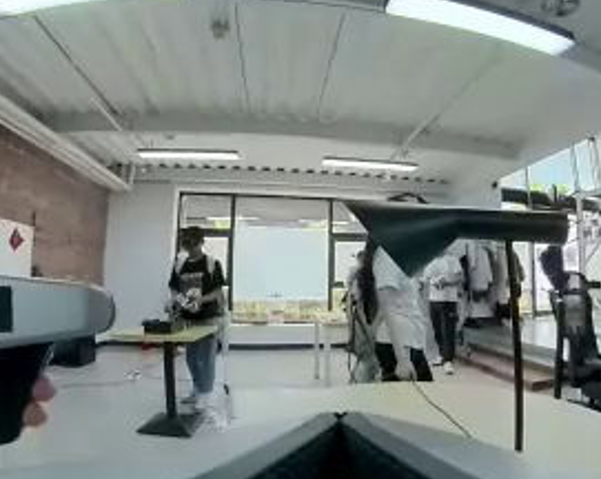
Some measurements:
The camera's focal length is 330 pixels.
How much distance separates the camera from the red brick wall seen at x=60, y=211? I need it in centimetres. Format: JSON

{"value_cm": 335.7}

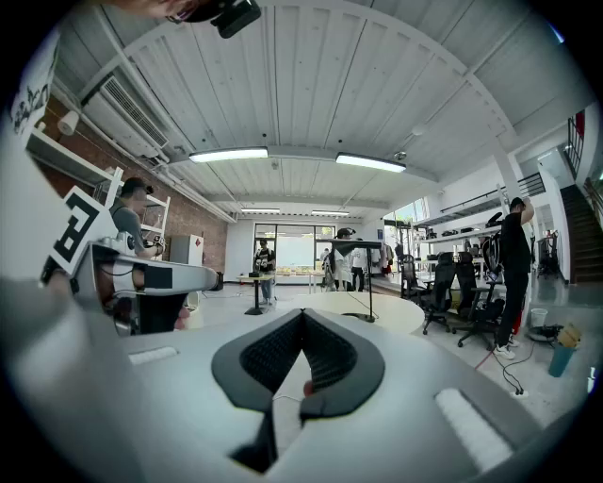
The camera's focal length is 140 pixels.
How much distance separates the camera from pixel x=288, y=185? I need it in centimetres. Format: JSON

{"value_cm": 278.5}

